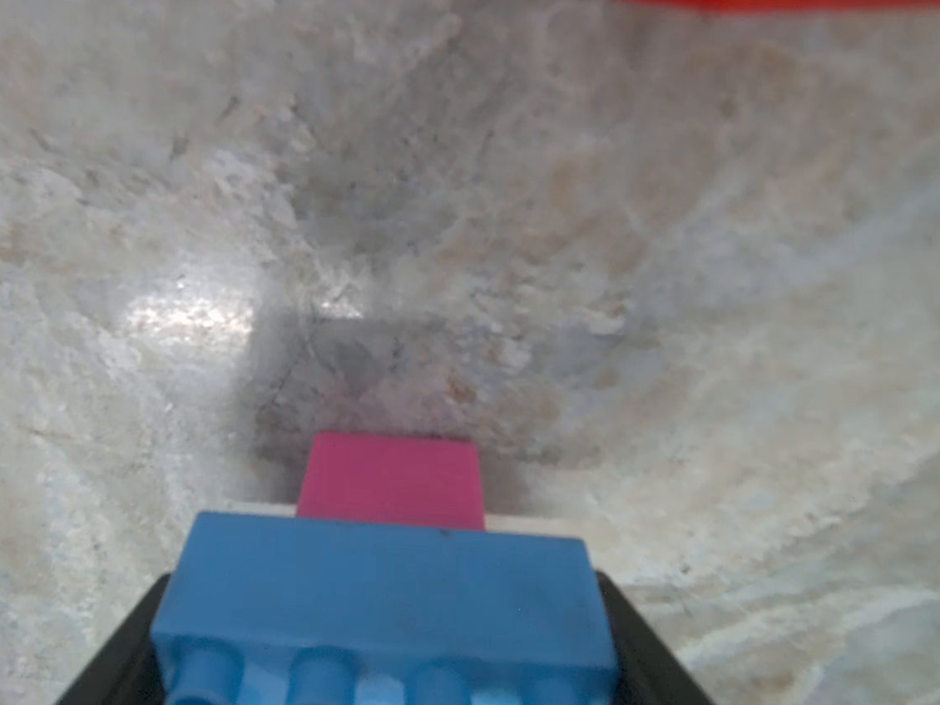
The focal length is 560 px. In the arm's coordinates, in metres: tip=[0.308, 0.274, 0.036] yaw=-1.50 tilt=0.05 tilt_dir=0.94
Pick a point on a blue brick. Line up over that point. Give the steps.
Blue brick: pixel (373, 570)
Spot straight below the gripper: (402, 494)
Error right in the picture ~ -0.004 m
Error up in the picture ~ 0.020 m (measured in the arm's xy plane; from this camera angle, the point appears below the landing spot)
Picture right, in the arm's axes = (cos(yaw), sin(yaw)) = (cos(-1.50), sin(-1.50)) = (0.071, -0.997)
Picture up, in the arm's axes = (-sin(yaw), cos(yaw)) = (0.997, 0.071)
Move = error right * picture right + error up * picture up = -0.004 * (0.071, -0.997) + 0.020 * (0.997, 0.071) = (0.020, 0.005) m
Goal = tip + move = (0.308, 0.274) + (0.020, 0.005) = (0.328, 0.279) m
Length of the move = sqrt(0.020**2 + 0.005**2) = 0.021 m
Already lined up (within 0.02 m)? 0.021 >= 0.02, so no
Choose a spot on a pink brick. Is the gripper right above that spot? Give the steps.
Pink brick: pixel (391, 479)
Spot straight below the gripper: (402, 494)
Error right in the picture ~ -0.002 m
Error up in the picture ~ 0.014 m
Picture right, in the arm's axes = (cos(yaw), sin(yaw)) = (cos(-1.50), sin(-1.50)) = (0.071, -0.997)
Picture up, in the arm's axes = (-sin(yaw), cos(yaw)) = (0.997, 0.071)
Move = error right * picture right + error up * picture up = -0.002 * (0.071, -0.997) + 0.014 * (0.997, 0.071) = (0.014, 0.003) m
Goal = tip + move = (0.308, 0.274) + (0.014, 0.003) = (0.322, 0.277) m
Length of the move = sqrt(0.014**2 + 0.003**2) = 0.014 m
Lined up (within 0.02 m)? 0.014 < 0.02, so yes
